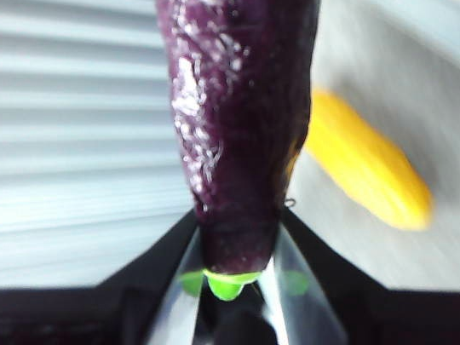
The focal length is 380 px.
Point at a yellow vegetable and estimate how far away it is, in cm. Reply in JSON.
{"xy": [365, 163], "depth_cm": 24.6}
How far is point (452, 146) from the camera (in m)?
0.231
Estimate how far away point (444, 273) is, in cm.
24.1
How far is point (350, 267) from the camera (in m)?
0.090
